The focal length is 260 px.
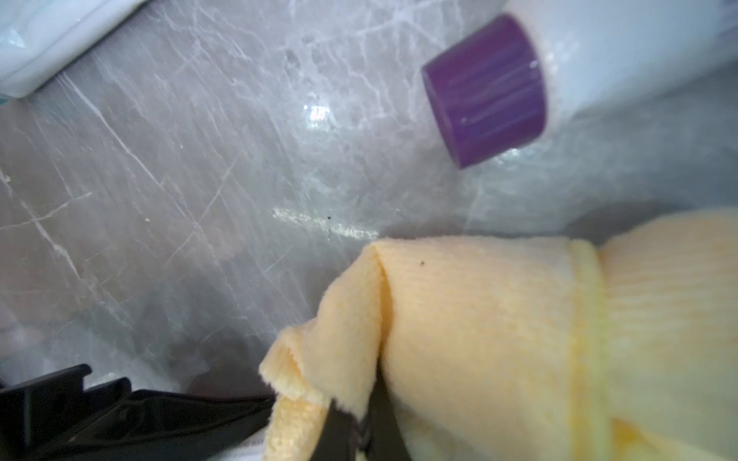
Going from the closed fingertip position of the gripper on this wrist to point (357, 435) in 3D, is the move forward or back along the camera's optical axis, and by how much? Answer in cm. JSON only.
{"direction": "back", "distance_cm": 2.9}

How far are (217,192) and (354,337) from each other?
0.090 metres

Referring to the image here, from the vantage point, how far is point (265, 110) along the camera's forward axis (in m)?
0.103

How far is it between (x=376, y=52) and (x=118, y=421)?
15.1 centimetres

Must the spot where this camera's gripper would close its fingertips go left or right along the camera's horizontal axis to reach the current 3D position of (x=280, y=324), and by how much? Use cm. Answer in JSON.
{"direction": "left", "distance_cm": 3.9}

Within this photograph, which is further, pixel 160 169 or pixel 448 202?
pixel 160 169

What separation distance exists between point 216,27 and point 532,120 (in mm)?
119

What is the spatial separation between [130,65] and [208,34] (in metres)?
0.050

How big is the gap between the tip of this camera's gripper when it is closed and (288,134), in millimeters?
89

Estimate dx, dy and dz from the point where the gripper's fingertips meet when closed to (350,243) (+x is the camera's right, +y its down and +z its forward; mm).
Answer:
(-5, -44, 6)

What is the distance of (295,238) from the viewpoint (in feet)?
0.360

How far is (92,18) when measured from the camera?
0.109 meters

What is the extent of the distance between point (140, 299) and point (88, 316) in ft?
0.204

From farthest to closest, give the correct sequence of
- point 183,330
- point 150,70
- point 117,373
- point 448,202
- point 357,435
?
point 117,373
point 183,330
point 150,70
point 448,202
point 357,435

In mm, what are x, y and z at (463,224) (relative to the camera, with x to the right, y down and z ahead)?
(34, -1, 87)

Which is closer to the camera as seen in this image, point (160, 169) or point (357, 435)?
point (357, 435)

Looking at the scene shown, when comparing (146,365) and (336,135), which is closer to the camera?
(336,135)

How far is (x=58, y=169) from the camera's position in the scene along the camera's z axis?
15.6 cm

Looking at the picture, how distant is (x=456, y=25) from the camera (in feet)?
0.252

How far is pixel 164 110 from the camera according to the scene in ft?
0.394

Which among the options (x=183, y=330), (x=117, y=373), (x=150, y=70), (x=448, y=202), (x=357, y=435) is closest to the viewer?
(x=357, y=435)

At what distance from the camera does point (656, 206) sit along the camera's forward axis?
0.070 m

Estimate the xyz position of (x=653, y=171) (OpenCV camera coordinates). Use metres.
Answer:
(0.078, -0.013, 0.068)

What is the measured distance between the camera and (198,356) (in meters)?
0.146

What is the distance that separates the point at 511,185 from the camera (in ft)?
0.262

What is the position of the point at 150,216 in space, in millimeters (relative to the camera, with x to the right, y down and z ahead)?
(-112, -5, 137)

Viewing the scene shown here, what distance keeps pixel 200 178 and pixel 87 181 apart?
8.8cm
